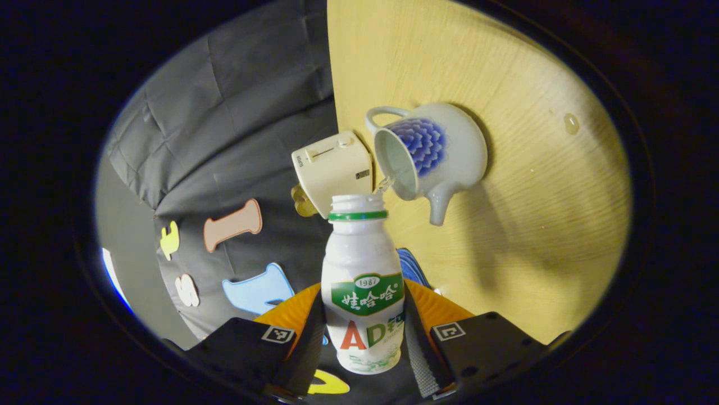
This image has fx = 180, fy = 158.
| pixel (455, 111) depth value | 8 centimeters. |
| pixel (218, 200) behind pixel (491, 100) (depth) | 50 centimeters. |
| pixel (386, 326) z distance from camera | 9 centimeters. |
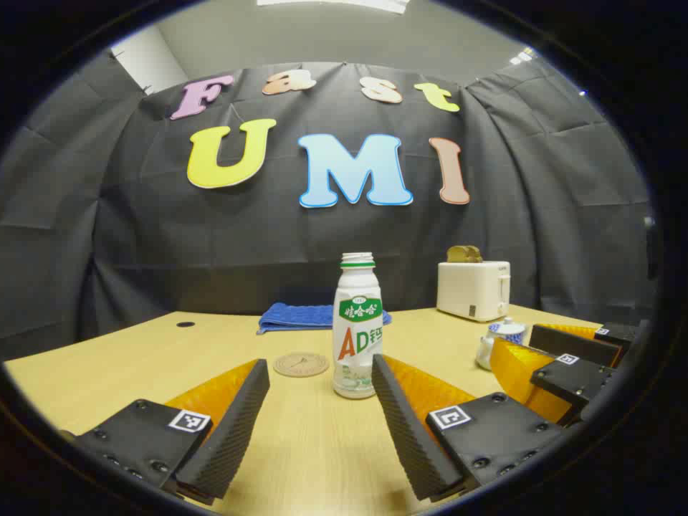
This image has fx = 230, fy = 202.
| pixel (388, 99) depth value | 73 centimeters. |
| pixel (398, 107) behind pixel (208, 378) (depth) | 47 centimeters. |
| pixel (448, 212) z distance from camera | 75 centimeters. |
